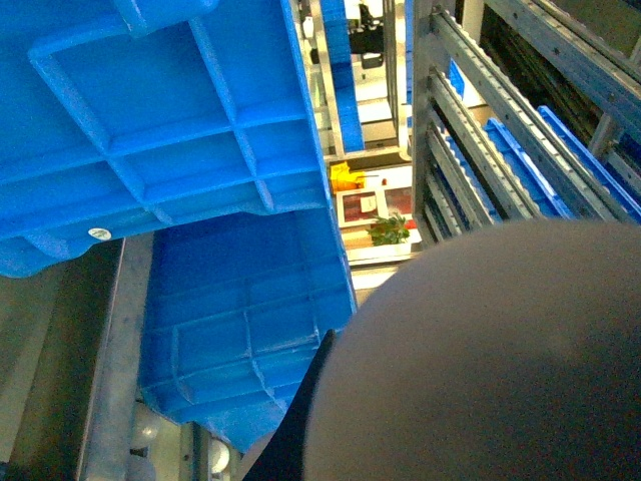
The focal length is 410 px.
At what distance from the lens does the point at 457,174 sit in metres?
1.010

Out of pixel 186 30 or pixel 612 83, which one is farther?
pixel 612 83

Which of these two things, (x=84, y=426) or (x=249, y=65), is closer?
(x=249, y=65)

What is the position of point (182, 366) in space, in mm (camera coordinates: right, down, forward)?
(-99, 80, 275)

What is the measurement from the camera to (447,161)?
1.046 metres

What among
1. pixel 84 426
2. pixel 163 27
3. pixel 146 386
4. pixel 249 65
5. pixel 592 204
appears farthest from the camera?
pixel 592 204

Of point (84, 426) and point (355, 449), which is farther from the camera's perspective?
point (84, 426)

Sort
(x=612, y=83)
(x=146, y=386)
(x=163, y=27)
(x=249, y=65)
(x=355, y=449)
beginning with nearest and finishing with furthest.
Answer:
(x=355, y=449) < (x=163, y=27) < (x=249, y=65) < (x=146, y=386) < (x=612, y=83)

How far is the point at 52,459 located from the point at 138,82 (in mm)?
179

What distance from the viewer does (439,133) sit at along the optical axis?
3.490ft

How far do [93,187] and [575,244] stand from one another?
161mm

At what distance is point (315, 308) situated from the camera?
0.936 feet

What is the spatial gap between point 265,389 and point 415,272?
24.6 cm

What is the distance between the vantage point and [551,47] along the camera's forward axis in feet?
1.722

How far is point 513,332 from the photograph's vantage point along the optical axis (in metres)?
0.059

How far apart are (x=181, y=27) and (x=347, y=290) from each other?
22.1 cm

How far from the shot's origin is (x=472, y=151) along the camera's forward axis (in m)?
0.853

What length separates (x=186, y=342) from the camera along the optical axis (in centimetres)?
28.3

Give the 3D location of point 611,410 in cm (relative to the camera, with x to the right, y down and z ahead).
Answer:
(3.7, 2.1, 5.1)

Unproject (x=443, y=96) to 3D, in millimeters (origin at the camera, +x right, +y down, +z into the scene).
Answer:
(270, -359, 936)

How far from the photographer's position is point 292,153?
0.164 meters

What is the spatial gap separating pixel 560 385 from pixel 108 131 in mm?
150

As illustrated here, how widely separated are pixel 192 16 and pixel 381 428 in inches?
4.09
